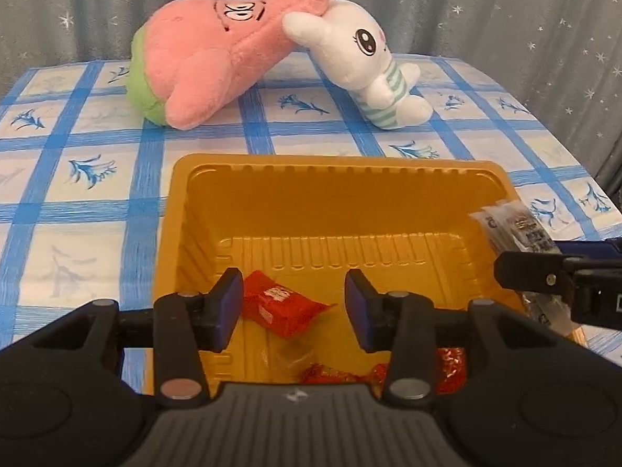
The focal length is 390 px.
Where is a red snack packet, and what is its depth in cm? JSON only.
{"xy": [285, 307], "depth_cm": 24.0}
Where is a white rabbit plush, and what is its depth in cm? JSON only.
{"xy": [369, 60], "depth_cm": 37.5}
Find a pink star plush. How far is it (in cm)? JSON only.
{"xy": [223, 55], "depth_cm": 35.9}
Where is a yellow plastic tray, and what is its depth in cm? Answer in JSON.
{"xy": [338, 170], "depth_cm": 28.7}
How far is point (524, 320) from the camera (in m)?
0.078
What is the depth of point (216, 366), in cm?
23.1
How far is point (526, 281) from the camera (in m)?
0.147
